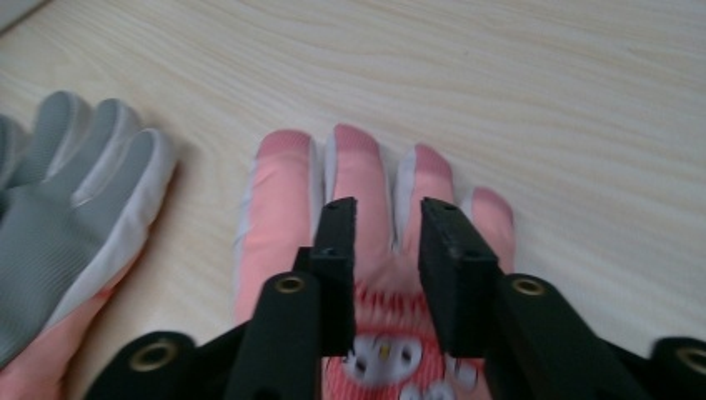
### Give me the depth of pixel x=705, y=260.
around 14.6cm

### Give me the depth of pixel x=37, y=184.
around 17.9cm

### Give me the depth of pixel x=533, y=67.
around 20.4cm

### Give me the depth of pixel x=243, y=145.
around 20.9cm

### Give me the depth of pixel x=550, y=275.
around 15.2cm

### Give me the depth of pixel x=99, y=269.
around 16.0cm

